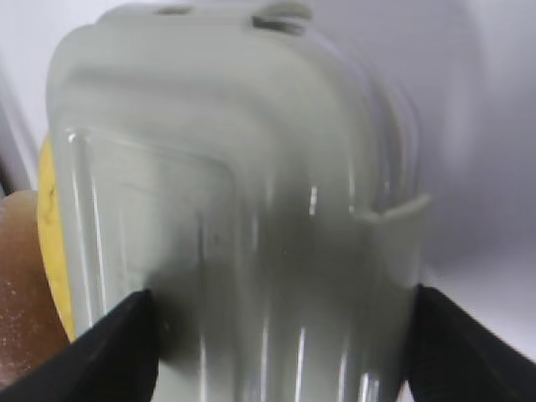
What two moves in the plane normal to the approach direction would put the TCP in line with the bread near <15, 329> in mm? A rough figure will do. left 115; down 58
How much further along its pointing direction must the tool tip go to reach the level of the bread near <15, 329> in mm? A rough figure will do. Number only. 77
